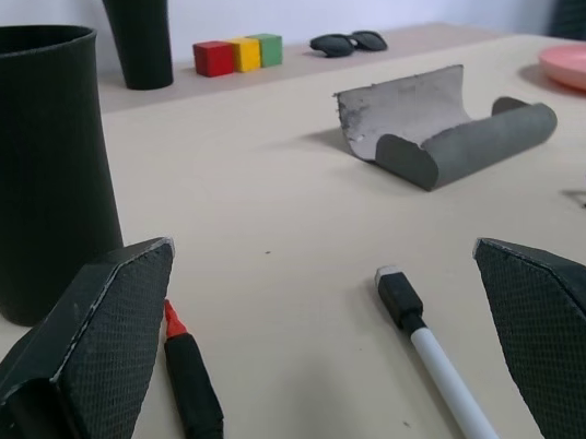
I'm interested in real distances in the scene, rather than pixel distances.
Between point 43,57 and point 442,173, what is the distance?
0.765 ft

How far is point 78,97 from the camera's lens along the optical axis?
6.02 inches

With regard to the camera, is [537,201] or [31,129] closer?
[31,129]

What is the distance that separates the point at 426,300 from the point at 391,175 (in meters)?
0.134

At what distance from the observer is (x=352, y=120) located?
343 millimetres

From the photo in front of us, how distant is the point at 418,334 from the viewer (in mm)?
171

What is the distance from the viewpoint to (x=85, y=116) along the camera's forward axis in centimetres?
16.0

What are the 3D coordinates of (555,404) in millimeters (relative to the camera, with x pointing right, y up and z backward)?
(45, -32, -74)

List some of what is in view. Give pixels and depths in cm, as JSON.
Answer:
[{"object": "black marker", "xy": [190, 388], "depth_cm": 15.1}, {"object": "white marker", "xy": [448, 376], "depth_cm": 15.4}]

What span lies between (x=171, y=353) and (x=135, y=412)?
90 mm

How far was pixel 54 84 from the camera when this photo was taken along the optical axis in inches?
5.57

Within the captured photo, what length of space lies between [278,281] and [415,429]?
8.9cm

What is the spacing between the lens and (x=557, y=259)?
82 millimetres

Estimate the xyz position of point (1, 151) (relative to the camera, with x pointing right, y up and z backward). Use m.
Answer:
(-0.098, 0.023, -0.141)

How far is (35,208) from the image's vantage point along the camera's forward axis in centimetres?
15.8

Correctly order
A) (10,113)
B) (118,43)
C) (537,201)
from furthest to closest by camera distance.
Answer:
(118,43)
(537,201)
(10,113)

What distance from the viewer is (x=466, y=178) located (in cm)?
30.5

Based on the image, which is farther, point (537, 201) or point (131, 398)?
point (537, 201)
